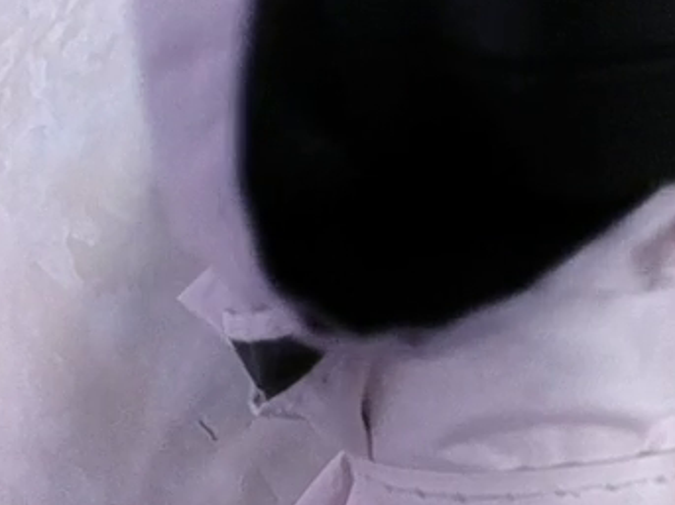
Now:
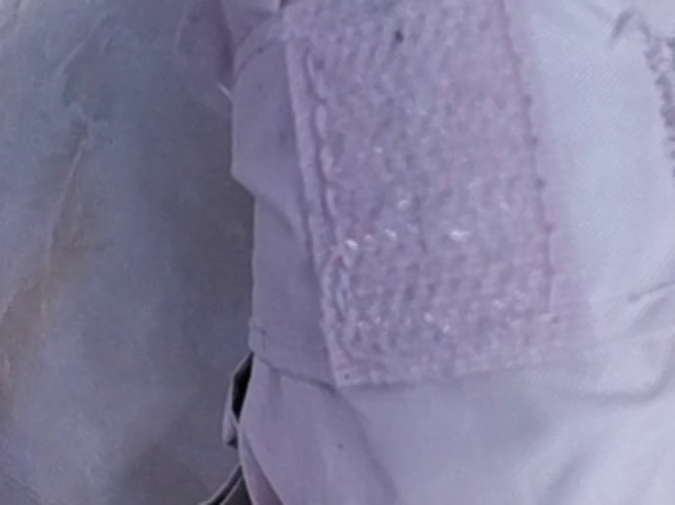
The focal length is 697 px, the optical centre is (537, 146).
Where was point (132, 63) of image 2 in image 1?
[6, 233]
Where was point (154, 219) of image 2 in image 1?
[19, 348]
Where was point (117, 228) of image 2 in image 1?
[1, 353]
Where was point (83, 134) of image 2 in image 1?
out of view
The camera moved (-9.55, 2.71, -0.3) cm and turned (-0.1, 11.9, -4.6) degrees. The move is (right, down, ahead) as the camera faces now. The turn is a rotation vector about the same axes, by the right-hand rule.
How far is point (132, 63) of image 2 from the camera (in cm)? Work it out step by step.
Same point in image 1: (6, 233)
Lens distortion: too large to triangulate
Depth ≈ 12.1 cm
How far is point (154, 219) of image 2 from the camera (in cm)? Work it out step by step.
Same point in image 1: (19, 348)
Lens distortion: too large to triangulate
Depth ≈ 11.3 cm
